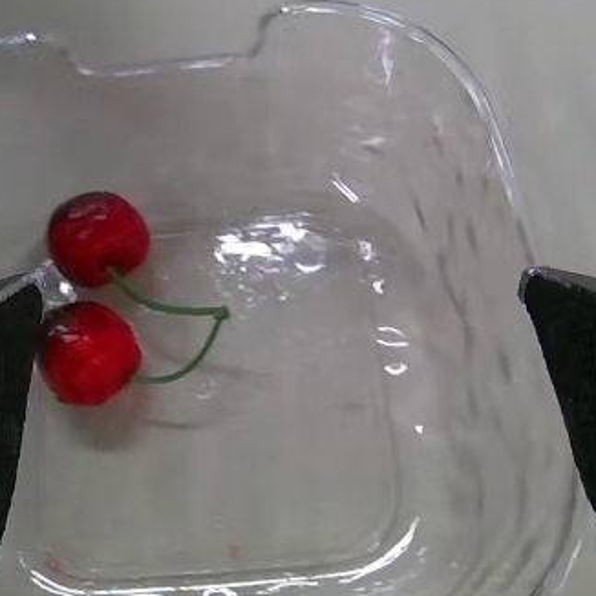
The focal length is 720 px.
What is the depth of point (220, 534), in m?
0.195
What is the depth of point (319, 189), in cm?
23.8
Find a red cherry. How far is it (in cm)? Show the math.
Pixel: (97, 231)
Opposite edges: (53, 259), (140, 216)
Apparent size = sqrt((140 - 53)^2 + (259 - 216)^2) = 97 px
Actual size ≈ 2.9 cm
Distance = focal length * actual size / apparent size = 720 * 2.9 / 97 = 21.5 cm
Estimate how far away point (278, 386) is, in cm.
21.1
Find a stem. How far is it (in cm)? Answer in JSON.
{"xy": [218, 319], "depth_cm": 22.2}
